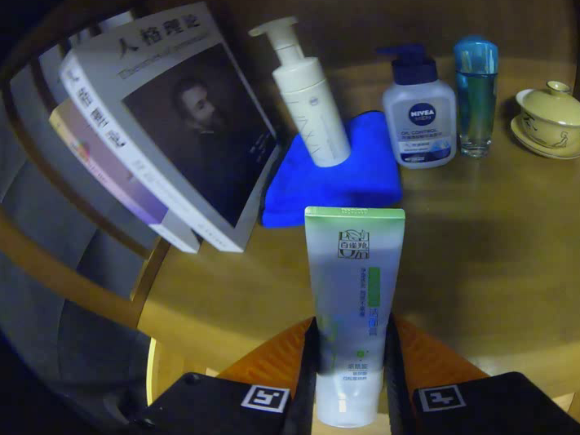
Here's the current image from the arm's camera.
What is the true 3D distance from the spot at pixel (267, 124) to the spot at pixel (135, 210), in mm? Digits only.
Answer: 197
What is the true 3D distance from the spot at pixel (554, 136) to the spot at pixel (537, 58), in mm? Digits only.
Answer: 112
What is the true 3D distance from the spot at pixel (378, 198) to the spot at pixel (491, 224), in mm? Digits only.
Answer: 90
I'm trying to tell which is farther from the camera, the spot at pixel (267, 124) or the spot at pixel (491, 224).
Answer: spot at pixel (267, 124)
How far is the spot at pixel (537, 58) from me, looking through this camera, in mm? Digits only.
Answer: 126
